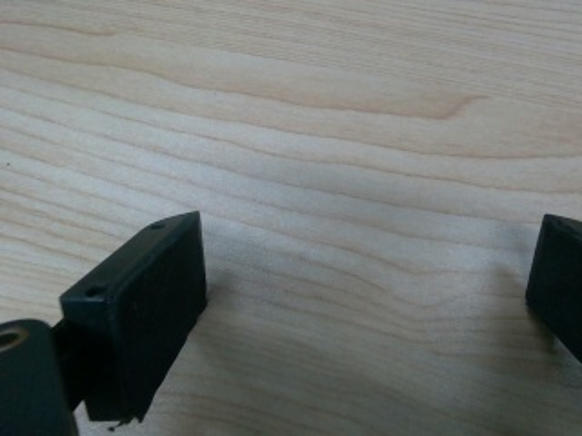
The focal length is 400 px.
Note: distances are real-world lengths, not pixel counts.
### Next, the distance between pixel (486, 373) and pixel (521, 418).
1.1 centimetres

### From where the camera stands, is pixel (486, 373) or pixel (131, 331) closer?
pixel (131, 331)

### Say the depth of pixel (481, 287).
9.7 centimetres

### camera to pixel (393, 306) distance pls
9.7 centimetres

